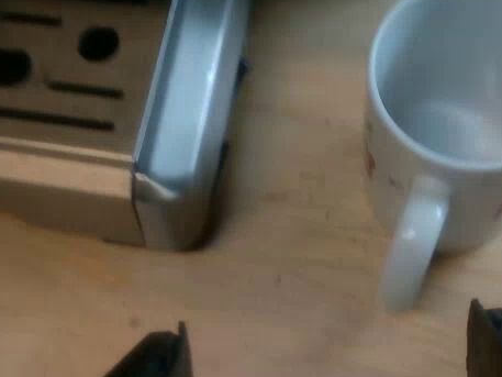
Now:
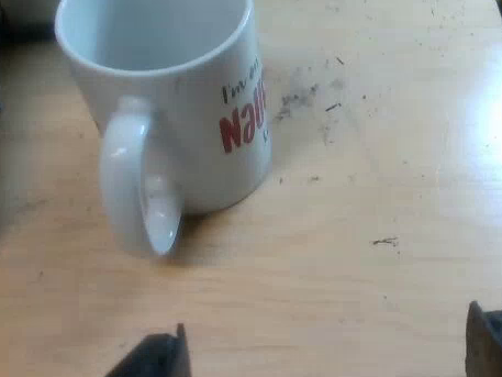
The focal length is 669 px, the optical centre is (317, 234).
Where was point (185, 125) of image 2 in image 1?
[472, 206]
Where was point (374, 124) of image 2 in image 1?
out of view
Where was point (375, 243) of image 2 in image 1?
out of view
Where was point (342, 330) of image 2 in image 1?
out of view
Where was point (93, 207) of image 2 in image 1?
[332, 213]
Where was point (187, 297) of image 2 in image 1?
[412, 341]
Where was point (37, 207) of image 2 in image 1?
[278, 199]
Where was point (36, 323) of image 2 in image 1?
[269, 330]
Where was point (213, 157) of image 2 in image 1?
[479, 223]
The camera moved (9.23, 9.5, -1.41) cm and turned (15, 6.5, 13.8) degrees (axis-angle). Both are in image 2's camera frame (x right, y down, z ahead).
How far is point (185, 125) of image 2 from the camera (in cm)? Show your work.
Same point in image 1: (472, 206)
Lens distortion: small
With the camera's turn undone = (472, 206) rotated by (-15, -6.5, -13.8) degrees = (406, 353)
Shift in y = 353 - 125 = 228 px
Pixels from centre = 353 - 234 = 119 px
Depth = (focal length * move down - pixels from centre * move ahead) / shift = (669 * 9.5 - 119 * (-1.41)) / 228 = (6355.5 - (-167.79)) / 228 = 6523.29 / 228 = 28.6 cm
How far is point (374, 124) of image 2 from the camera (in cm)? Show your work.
Same point in image 1: out of view, so can't triangulate
Depth by eye ≈ 37.5 cm
